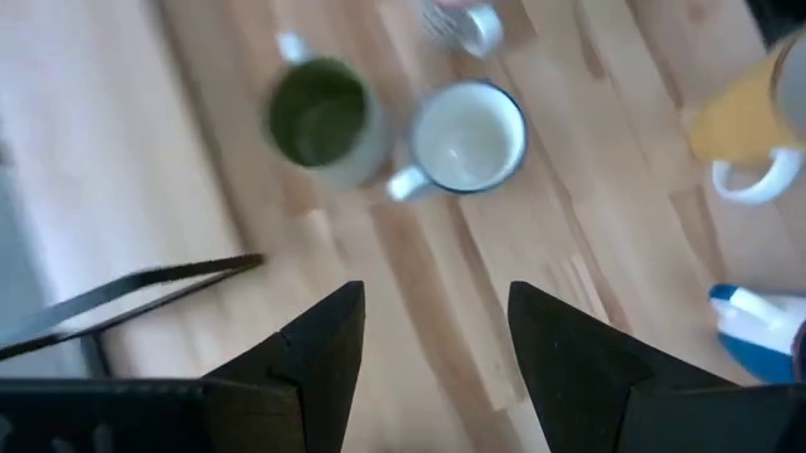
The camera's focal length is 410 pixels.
Starting at the middle of the photo, does the path to the yellow mug @ (748, 130) head away from or towards the right border?
Answer:
towards
If the picture were reflected across its vertical centre line, is the blue-and-white mug @ (469, 126) then to the left or right of the yellow mug @ (748, 130)?
Answer:
right
